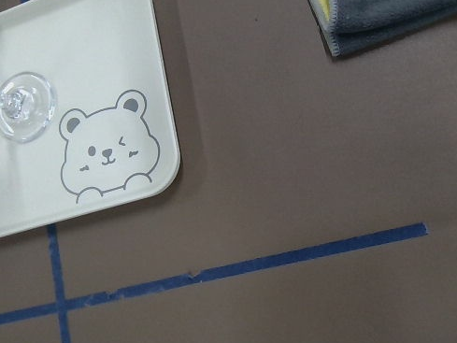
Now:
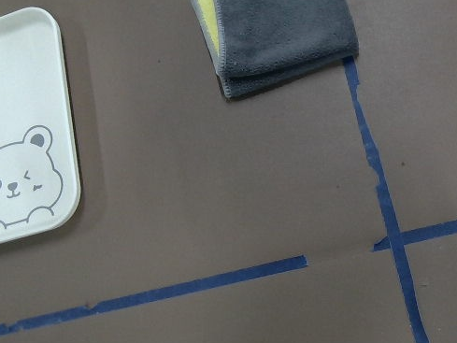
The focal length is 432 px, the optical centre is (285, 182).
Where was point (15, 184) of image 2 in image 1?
[110, 151]
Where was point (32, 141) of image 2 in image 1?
[125, 106]
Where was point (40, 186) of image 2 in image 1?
[136, 152]
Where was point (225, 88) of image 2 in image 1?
[333, 45]
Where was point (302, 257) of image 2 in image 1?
[421, 225]
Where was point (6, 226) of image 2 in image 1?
[102, 193]
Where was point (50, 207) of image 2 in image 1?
[148, 174]
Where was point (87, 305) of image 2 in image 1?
[190, 273]
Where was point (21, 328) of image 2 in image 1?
[122, 296]
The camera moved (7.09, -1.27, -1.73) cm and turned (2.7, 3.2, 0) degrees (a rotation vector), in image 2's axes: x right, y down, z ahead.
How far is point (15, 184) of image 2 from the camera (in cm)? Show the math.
Match in image 1: (110, 151)
Lens distortion: small
Corrected for the turn = (110, 151) rotated by (-2.7, -3.2, 0) degrees = (82, 171)
Disparity in x = 82 - 15 = 67 px
Pixels from centre = 82 - 285 = -203 px
Depth = (focal length · move right - pixels from centre · move ahead) / disparity = (432 · 7.09 - (-203) · (-1.73)) / 67 = (3062.88 - 351.19) / 67 = 2711.69 / 67 = 40.5 cm
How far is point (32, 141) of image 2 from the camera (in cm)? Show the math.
Match in image 1: (125, 106)
Lens distortion: small
Corrected for the turn = (125, 106) rotated by (-2.7, -3.2, 0) degrees = (98, 125)
Disparity in x = 98 - 32 = 66 px
Pixels from centre = 98 - 285 = -187 px
Depth = (focal length · move right - pixels from centre · move ahead) / disparity = (432 · 7.09 - (-187) · (-1.73)) / 66 = (3062.88 - 323.51) / 66 = 2739.37 / 66 = 41.5 cm
